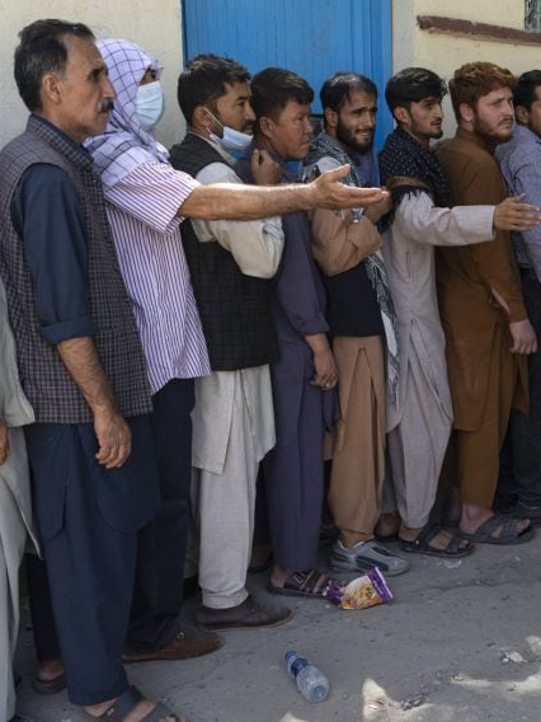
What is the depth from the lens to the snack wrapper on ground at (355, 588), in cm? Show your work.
Edges: (327, 599), (386, 579)
True size across the line of sight ~ 23.9 cm
Size in the image = sqrt((386 - 327)**2 + (599 - 579)**2) = 62 px
Focal length ~ 990 px
Distance from the camera = focal length * true size / size in the image = 990 * 23.9 / 62 = 381.6 cm
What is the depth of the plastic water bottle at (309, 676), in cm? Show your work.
Edges: (284, 655), (327, 698)
True size across the line of sight ~ 19.3 cm
Size in the image = sqrt((327 - 284)**2 + (698 - 655)**2) = 61 px
Distance from the camera = focal length * true size / size in the image = 990 * 19.3 / 61 = 313.2 cm
